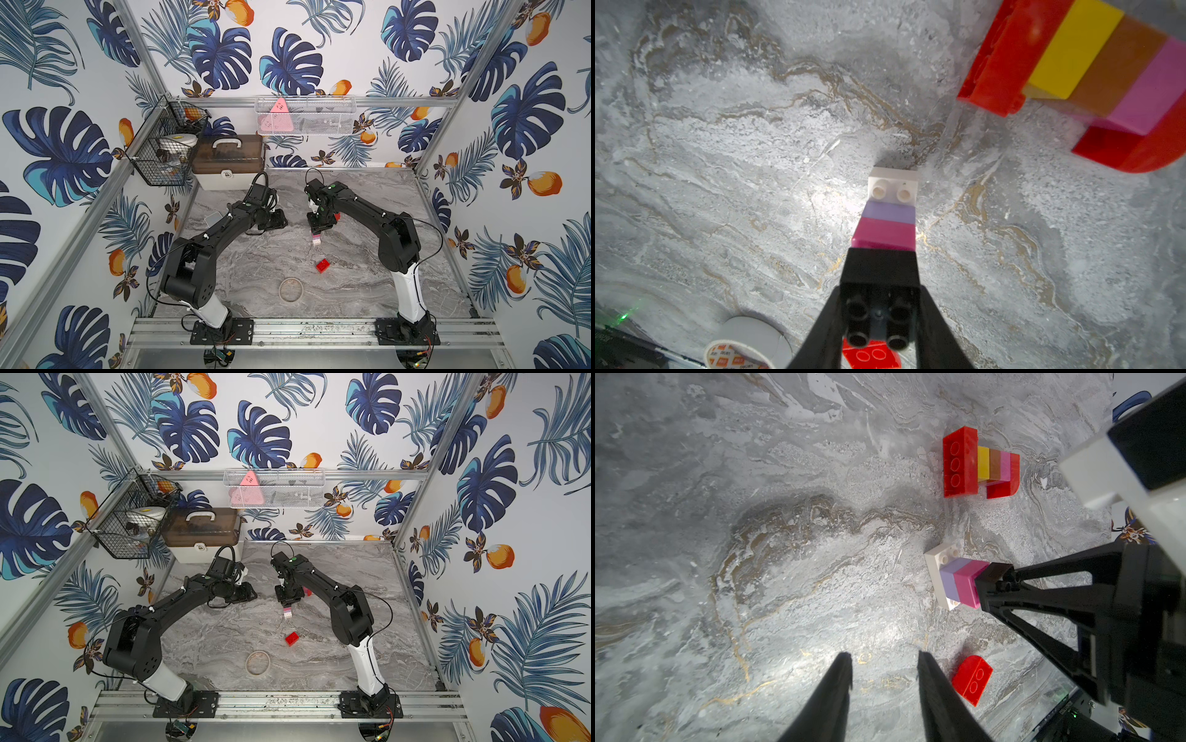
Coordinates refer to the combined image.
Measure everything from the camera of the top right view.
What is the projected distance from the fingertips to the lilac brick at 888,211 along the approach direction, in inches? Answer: 1.7 inches
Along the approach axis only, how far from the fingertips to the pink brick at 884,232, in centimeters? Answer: 2.3 centimeters
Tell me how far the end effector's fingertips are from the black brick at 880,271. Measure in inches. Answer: 0.7 inches
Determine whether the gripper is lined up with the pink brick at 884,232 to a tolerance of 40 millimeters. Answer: Yes
